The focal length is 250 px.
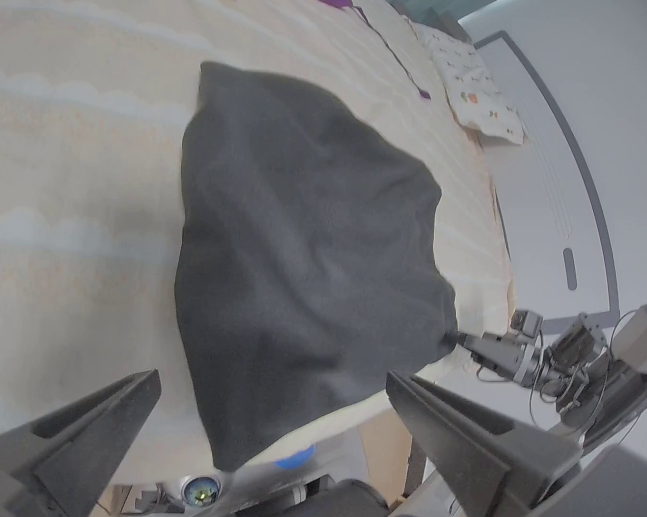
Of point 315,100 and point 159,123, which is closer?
point 159,123

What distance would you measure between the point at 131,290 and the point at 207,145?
77mm

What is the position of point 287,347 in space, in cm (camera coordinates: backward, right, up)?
(-12.3, -1.8, -4.6)

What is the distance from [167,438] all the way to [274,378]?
62 mm

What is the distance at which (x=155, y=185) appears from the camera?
10.0 cm

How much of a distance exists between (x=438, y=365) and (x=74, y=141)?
1.330ft

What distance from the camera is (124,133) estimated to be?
0.090 metres

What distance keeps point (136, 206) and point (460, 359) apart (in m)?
0.481

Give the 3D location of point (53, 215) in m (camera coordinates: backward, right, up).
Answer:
(-0.064, -0.111, 0.019)

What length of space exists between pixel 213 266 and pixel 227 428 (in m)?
0.082

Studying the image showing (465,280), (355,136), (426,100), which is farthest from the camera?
(426,100)

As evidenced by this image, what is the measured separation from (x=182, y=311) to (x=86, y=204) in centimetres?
6.7

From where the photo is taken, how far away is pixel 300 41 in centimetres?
21.9

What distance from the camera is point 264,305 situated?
0.113m

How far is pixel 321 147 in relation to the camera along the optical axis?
0.515ft

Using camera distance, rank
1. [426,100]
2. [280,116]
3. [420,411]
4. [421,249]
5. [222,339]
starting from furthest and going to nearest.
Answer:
[426,100] → [421,249] → [280,116] → [222,339] → [420,411]

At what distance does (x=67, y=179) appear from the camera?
6.9cm

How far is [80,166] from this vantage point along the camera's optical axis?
0.074 meters

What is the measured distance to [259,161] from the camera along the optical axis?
11.9 centimetres

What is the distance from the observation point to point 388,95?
351mm

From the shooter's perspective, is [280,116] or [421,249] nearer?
[280,116]

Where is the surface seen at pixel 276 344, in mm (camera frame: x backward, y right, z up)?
(-119, -23, -44)
